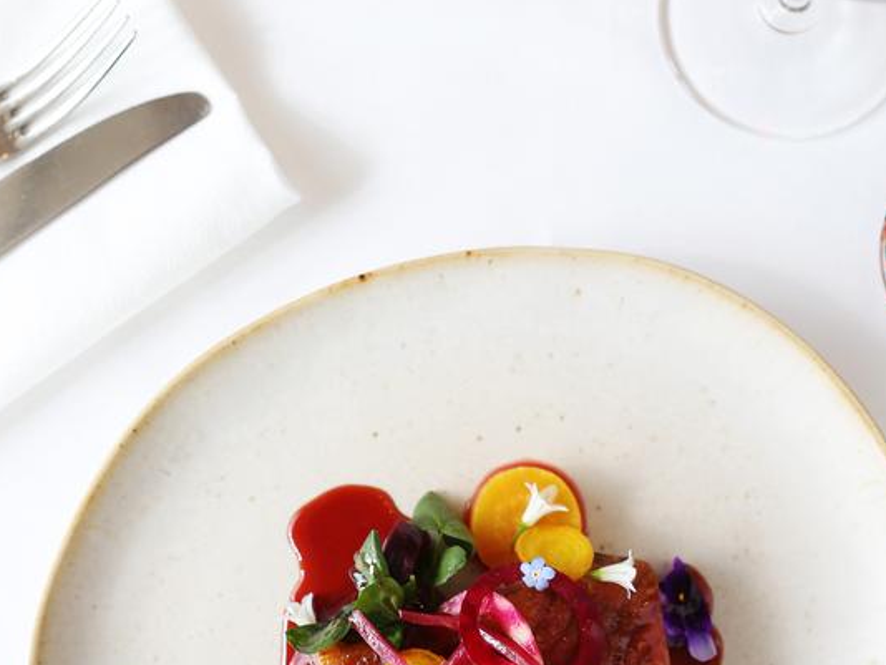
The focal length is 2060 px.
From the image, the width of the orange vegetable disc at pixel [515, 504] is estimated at 0.033m.
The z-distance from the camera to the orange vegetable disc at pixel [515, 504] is 0.617m.
